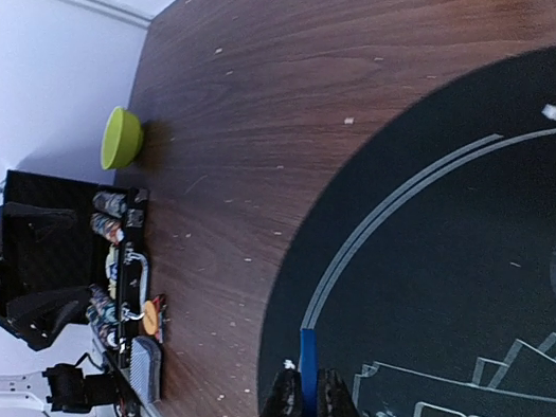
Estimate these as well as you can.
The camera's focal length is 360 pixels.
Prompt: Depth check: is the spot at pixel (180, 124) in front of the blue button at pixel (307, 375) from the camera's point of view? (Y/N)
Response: N

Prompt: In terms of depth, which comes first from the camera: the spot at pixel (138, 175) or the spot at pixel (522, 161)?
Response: the spot at pixel (522, 161)

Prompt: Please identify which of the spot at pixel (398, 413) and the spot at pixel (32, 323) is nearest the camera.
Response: the spot at pixel (398, 413)

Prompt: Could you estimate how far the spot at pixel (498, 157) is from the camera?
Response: 17.7 centimetres

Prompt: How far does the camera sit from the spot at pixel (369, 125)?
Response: 25.0 centimetres

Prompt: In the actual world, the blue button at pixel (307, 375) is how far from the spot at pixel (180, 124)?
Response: 44.7 centimetres

